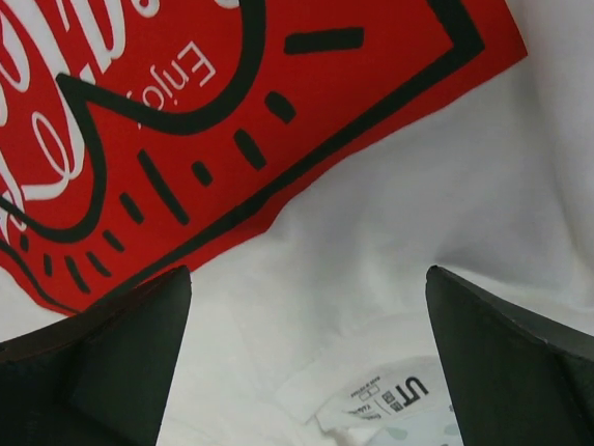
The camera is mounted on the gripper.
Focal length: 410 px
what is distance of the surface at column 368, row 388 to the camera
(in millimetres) 219 millimetres
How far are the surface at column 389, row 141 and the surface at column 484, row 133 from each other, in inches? 1.3 inches
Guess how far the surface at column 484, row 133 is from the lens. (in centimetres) 13.8 centimetres
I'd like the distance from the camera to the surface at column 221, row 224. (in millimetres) 179 millimetres
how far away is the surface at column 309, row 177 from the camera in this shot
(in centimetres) 15.8 centimetres
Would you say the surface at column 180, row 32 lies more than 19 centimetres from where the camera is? Nope
